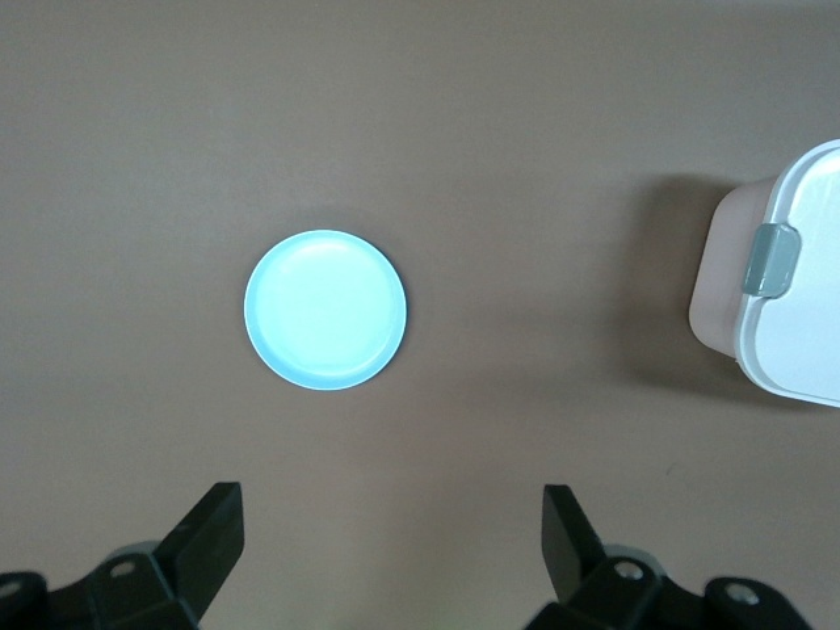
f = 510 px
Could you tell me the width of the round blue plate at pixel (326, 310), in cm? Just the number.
18.9
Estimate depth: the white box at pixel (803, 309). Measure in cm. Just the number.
46.0
